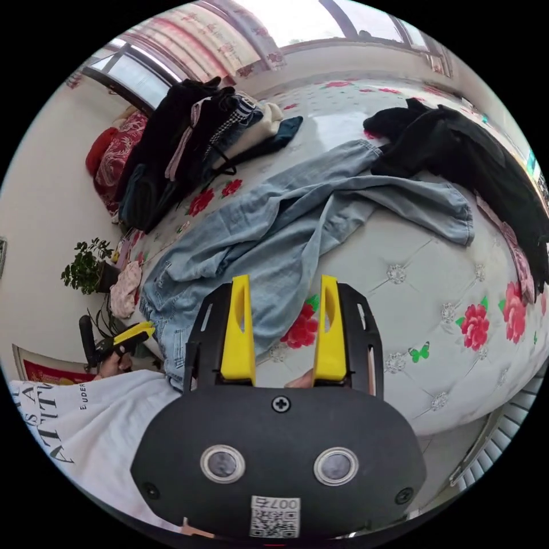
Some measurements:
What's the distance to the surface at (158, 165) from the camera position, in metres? 0.440 metres.
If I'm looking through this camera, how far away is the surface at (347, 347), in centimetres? 6.7 centimetres.
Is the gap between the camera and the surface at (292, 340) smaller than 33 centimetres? Yes.
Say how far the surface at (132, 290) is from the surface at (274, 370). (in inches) 30.6 inches.
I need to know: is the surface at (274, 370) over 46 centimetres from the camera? No.
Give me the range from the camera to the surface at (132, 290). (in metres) 0.600 metres.
